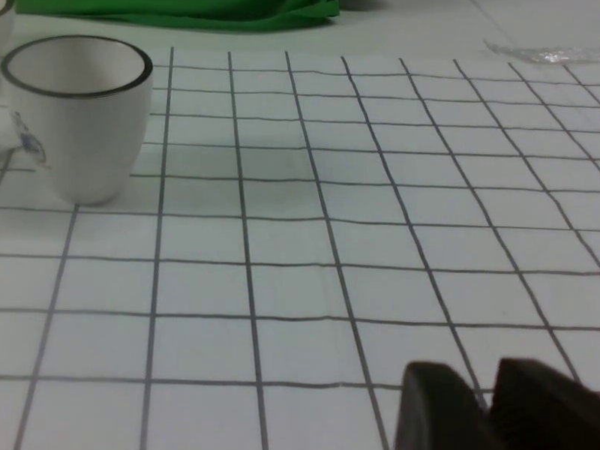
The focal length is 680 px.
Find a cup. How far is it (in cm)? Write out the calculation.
Pixel: (75, 76)
Edges: (76, 35), (76, 203)
Apparent size = 203 - 35 = 168 px
Physical size ~ 9.7 cm
Distance = focal length * physical size / apparent size = 680 * 9.7 / 168 = 39.3 cm
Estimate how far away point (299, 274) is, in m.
0.361
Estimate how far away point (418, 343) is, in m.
0.327
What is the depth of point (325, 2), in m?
0.645
